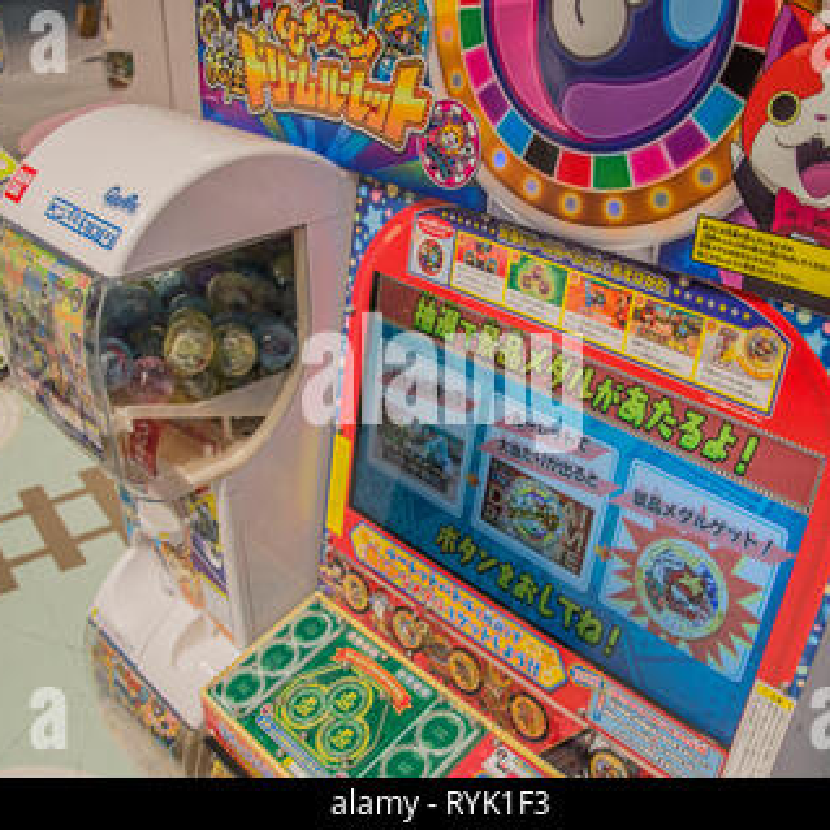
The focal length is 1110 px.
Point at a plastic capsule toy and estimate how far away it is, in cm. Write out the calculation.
Position in the image: (235, 352)
Edges: (232, 318), (235, 386)
Size in pixels = sqrt((235 - 232)^2 + (386 - 318)^2) = 68 px
Actual size: about 7.1 cm
Depth = focal length * actual size / size in pixels = 1110 * 7.1 / 68 = 115.9 cm
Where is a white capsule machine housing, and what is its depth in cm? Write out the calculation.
Position in the image: (261, 422)
Edges: (141, 110), (199, 724)
Size in pixels = sqrt((199 - 141)^2 + (724 - 110)^2) = 617 px
Actual size: about 63.8 cm
Depth = focal length * actual size / size in pixels = 1110 * 63.8 / 617 = 114.8 cm
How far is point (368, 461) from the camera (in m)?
1.251
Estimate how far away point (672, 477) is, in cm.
97.7
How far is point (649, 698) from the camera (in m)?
1.045
